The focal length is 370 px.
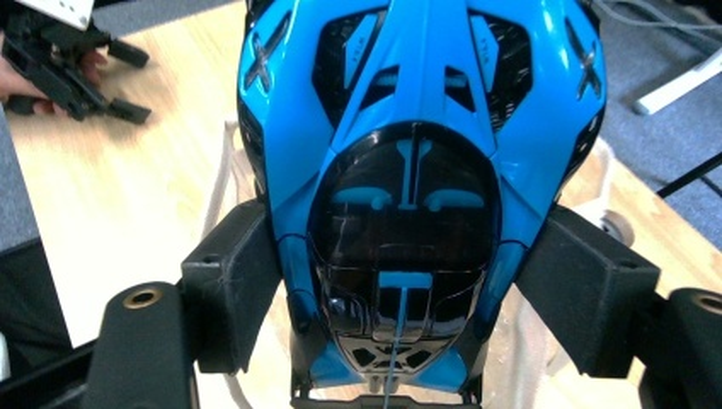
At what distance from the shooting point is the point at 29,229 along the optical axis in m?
1.018

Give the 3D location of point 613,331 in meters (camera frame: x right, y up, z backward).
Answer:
(0.048, -0.024, -0.070)

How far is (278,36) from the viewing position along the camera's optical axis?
2.58 inches

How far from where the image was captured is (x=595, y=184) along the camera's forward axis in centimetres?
44.1

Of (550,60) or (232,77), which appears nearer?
(550,60)

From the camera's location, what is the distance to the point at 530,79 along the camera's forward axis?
66 millimetres

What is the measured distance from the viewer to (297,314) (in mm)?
94

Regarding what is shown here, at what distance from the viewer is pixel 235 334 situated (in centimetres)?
7.1

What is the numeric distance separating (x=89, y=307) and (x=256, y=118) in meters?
0.364

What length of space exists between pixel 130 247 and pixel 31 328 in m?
0.121

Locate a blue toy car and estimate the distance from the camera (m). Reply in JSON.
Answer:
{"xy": [421, 196], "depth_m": 0.073}

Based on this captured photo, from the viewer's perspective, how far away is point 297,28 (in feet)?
0.209

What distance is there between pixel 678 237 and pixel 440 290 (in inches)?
18.99

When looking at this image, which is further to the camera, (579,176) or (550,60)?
(579,176)

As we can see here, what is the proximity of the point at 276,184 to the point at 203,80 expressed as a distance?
1.508ft

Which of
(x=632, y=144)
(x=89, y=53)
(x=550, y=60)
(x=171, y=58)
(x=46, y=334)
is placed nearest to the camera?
(x=550, y=60)

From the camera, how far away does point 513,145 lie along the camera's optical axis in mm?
71

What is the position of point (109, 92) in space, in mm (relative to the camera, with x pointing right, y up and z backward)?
(-308, 137, -451)
